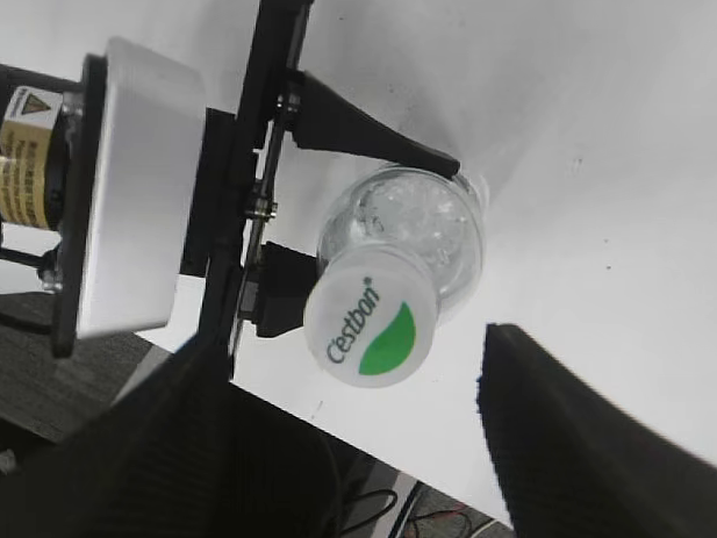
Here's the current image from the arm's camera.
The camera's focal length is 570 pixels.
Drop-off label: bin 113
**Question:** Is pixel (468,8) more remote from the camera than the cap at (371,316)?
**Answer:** Yes.

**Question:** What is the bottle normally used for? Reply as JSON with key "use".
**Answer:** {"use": "holding a drink"}

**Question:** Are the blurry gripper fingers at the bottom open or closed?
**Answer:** Open, with a gap between.

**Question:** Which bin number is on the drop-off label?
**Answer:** Bin 113

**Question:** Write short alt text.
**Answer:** A clear bottle with a white cap stands on a pale surface beside black robot parts.

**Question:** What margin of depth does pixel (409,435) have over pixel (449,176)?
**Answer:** 4.2 inches.

